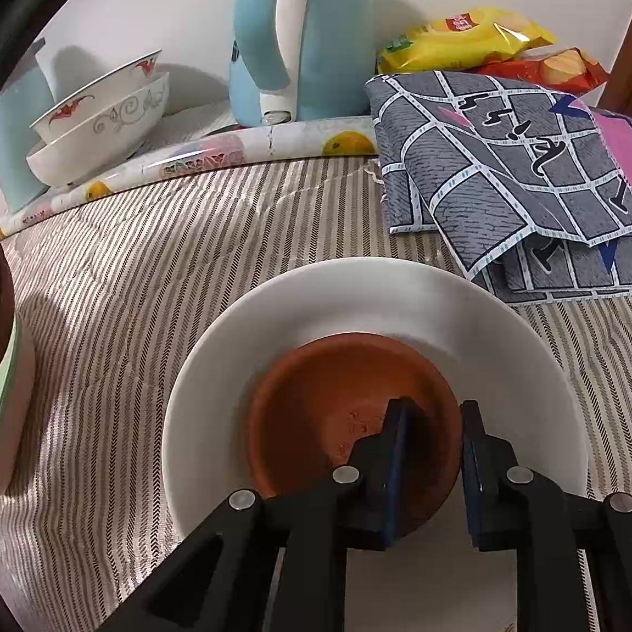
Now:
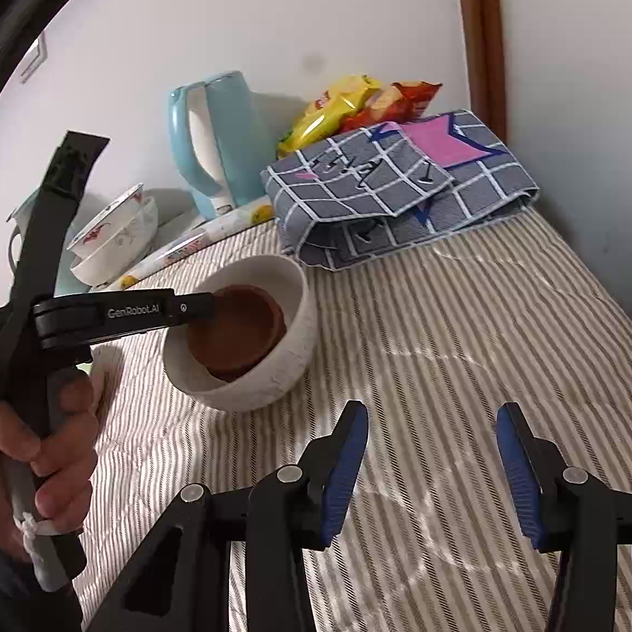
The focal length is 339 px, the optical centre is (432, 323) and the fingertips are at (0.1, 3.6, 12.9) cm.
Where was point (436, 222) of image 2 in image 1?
[621, 270]
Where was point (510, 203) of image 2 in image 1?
out of view
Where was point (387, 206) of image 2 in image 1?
[578, 226]
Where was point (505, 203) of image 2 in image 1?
out of view
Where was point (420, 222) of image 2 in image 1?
[605, 263]
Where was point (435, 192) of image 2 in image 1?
out of view
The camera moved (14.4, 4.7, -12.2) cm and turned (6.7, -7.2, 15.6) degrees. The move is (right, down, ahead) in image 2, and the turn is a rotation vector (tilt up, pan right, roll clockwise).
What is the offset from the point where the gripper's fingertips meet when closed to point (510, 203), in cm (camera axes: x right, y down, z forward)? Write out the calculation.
Match in image 1: out of view, so can't triangulate
Depth ~ 31.5 cm
Right of the camera ~ 7.7 cm
Down from the camera ~ -12.0 cm
From the fingertips = (right, down, depth) - fingertips = (7.7, -12.0, 31.5) - (0.1, 3.6, 12.9) = (7.6, -15.6, 18.6) cm
Is that point where the fingertips would close? no
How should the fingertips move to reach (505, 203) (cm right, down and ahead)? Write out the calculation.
Match in image 1: out of view, so can't triangulate
Depth ~ 30.6 cm
Right of the camera ~ 7.1 cm
Down from the camera ~ -11.6 cm
From the fingertips = (right, down, depth) - fingertips = (7.1, -11.6, 30.6) - (0.1, 3.6, 12.9) = (7.0, -15.2, 17.7) cm
Is that point where the fingertips would close? no
